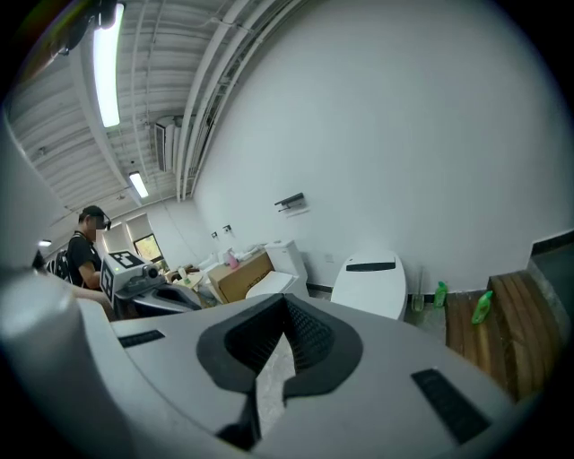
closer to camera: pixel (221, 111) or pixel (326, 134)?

The nearer one is pixel (326, 134).

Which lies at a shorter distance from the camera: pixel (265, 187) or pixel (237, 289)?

Pretty sure it's pixel (237, 289).

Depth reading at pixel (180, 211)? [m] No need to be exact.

Close to 3.9 metres.

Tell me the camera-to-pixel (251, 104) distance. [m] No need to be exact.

Looks like 1.2 metres.

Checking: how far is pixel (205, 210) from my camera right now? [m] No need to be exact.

It's roughly 3.5 metres from the lens.

